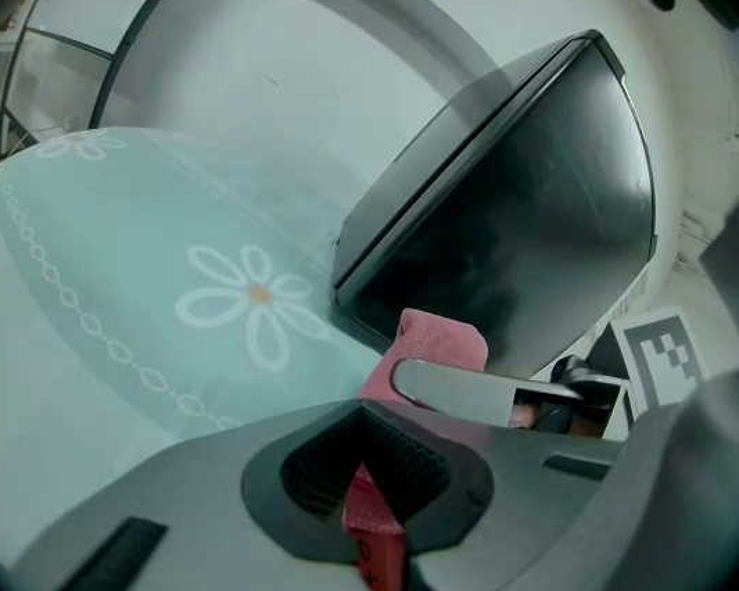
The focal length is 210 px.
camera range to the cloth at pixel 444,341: 132 mm
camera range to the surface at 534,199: 158 mm
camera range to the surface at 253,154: 566 mm
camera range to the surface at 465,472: 45 mm
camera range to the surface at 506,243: 181 mm
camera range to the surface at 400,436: 73 mm
